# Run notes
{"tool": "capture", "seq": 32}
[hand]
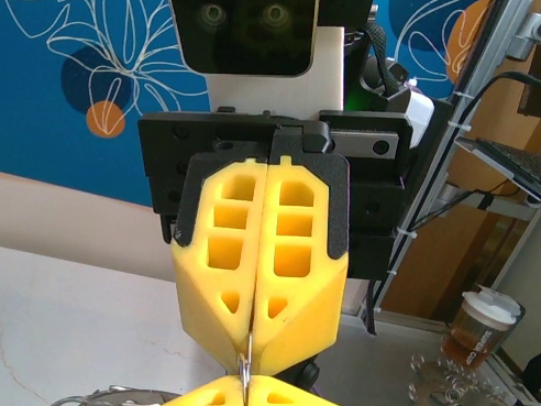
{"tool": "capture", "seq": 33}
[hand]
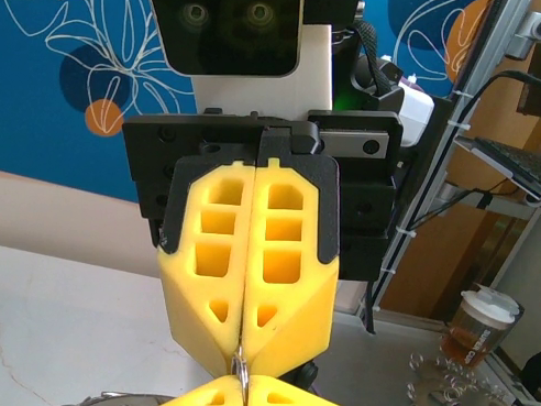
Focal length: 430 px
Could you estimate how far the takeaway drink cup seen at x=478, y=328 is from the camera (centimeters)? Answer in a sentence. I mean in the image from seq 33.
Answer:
The depth is 78.9 cm.
